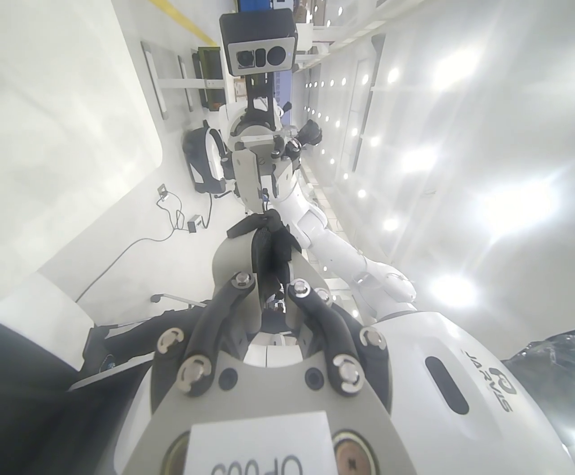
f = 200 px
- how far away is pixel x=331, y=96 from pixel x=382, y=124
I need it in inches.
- It comes to 93.6 inches.
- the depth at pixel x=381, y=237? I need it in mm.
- Depth: 5105 millimeters.
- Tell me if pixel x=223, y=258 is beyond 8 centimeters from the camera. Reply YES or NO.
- YES.
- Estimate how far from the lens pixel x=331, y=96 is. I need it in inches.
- Roughly 246.4 inches from the viewpoint.
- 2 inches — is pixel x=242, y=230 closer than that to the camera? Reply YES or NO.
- NO.
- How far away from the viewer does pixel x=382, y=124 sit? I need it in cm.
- Approximately 480.8 centimeters.
